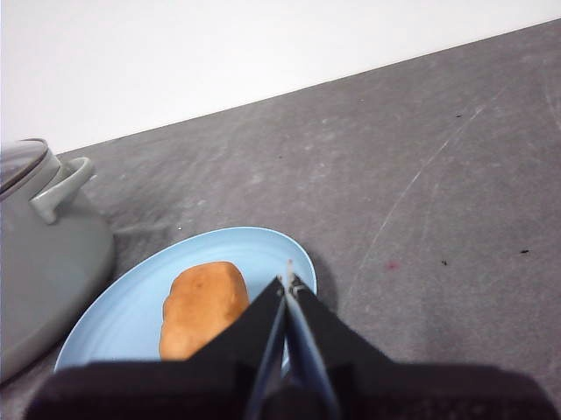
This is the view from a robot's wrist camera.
Input: Distance, the spot at pixel (120, 146) to the spot at pixel (440, 14) in millimetres? Use a full sentence.
Output: The spot at pixel (440, 14) lies at a distance from the spot at pixel (120, 146) of about 637 mm.
Input: is the spot at pixel (331, 296) nearer to camera compared to the spot at pixel (347, 19)
Output: yes
Input: Which of the spot at pixel (187, 257) and the spot at pixel (231, 195) is at the front, depth-wise? Use a full sentence.
Output: In this photo, of the spot at pixel (187, 257) and the spot at pixel (231, 195), the one closer to the camera is the spot at pixel (187, 257).
Input: Report the depth value at the spot at pixel (120, 146). Report lengths in millimetres. Use a full sentence.
Output: Looking through the camera, the spot at pixel (120, 146) is about 806 mm away.
Input: how far between the spot at pixel (231, 195) and the spot at pixel (187, 257)
Report lengths in millimetres. Use a full sentence.
Output: As the crow flies, the spot at pixel (231, 195) to the spot at pixel (187, 257) is 128 mm.
